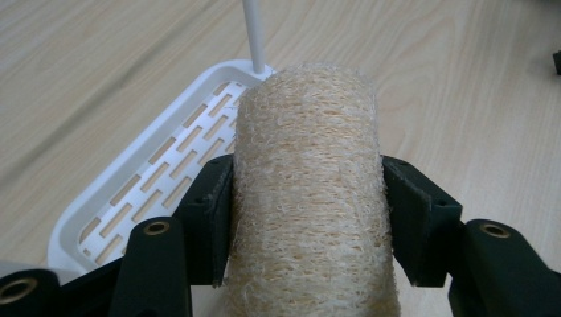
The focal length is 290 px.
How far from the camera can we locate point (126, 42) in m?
0.230

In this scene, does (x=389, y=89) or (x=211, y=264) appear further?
(x=389, y=89)

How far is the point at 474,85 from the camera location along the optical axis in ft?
0.666

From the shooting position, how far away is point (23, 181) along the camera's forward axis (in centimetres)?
17.7

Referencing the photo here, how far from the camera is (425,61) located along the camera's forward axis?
214 millimetres

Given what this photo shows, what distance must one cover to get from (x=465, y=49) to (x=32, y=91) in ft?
1.069

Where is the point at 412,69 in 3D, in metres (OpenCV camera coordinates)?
(0.097, -0.066, 0.211)

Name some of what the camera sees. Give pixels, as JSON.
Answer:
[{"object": "loofah roll", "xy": [307, 198]}]

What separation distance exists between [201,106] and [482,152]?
18.4cm

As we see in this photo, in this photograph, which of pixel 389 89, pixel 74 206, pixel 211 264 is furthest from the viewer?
pixel 389 89

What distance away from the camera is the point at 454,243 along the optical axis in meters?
0.068

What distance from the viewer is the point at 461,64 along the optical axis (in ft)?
0.698

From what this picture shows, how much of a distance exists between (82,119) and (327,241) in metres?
0.205

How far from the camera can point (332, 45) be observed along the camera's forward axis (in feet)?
0.732

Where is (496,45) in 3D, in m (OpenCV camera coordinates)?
(0.167, -0.088, 0.220)

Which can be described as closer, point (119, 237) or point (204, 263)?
point (204, 263)

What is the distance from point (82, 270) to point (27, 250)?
0.048 m

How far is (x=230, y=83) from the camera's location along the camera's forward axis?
8.04 inches
